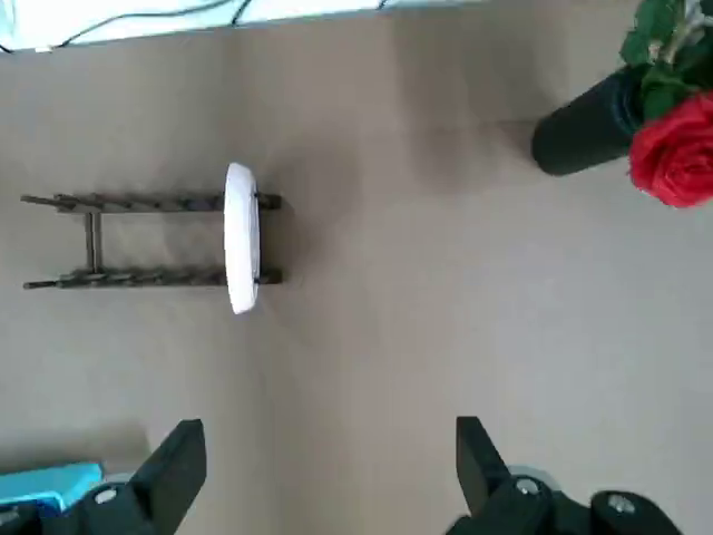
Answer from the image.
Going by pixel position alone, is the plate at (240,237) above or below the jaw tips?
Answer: Above
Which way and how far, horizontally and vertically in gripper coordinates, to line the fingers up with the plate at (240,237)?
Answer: Left by 115 mm; up by 53 mm
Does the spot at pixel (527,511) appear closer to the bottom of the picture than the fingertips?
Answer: Yes
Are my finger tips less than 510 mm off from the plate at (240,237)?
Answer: Yes
